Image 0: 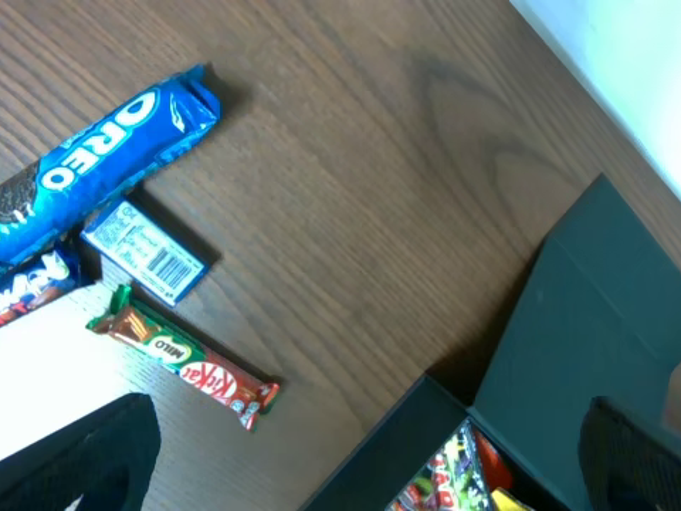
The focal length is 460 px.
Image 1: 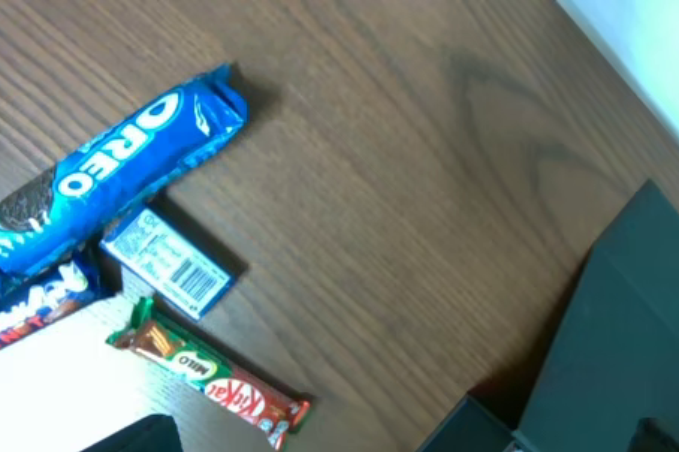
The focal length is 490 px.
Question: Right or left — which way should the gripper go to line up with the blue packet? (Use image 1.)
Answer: left

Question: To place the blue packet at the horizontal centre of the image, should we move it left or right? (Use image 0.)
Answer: right

